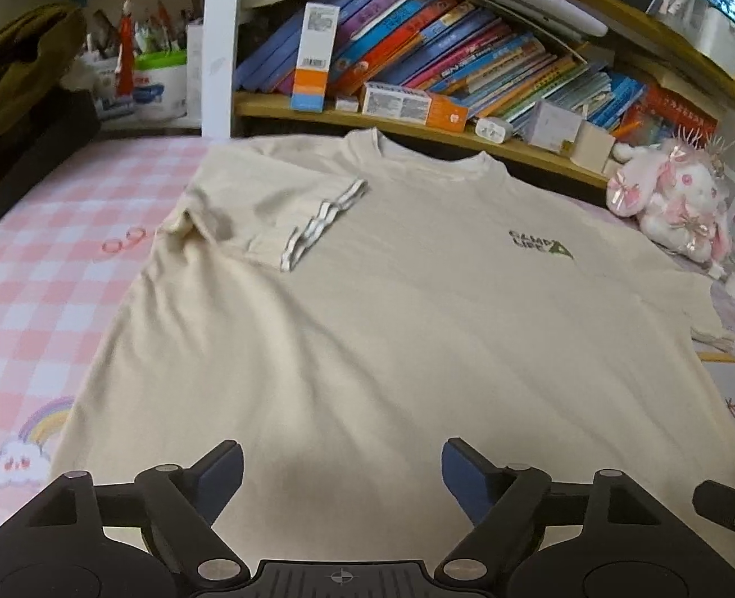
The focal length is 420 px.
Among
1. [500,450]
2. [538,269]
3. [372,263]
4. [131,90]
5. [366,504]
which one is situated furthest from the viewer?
[131,90]

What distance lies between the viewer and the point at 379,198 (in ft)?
1.340

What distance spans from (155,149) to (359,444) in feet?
1.428

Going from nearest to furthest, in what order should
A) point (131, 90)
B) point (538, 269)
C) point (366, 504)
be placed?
point (366, 504)
point (538, 269)
point (131, 90)

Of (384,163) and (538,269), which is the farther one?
(384,163)

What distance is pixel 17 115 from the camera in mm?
275

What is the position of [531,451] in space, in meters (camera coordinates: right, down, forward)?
(0.095, 0.084, 0.216)

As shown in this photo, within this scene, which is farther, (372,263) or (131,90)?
(131,90)

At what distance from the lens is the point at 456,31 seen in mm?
496

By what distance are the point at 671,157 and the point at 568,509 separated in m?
0.651

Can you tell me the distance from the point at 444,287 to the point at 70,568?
297mm

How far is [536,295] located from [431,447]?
18.9 cm

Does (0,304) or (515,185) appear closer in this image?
(0,304)

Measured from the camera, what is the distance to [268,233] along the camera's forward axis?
31.0 centimetres

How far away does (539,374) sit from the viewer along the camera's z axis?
0.869 feet

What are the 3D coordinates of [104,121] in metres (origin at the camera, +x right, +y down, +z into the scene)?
(-0.387, -0.282, 0.503)

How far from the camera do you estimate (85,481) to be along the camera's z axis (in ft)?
0.246

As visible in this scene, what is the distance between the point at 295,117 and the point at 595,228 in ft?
1.362

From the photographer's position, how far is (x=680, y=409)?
0.874 feet

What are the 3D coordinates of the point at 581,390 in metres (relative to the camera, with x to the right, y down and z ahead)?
(0.151, 0.060, 0.261)

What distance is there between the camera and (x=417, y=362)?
252 mm

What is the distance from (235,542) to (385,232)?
27.6 centimetres

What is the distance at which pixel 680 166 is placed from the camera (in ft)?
1.584
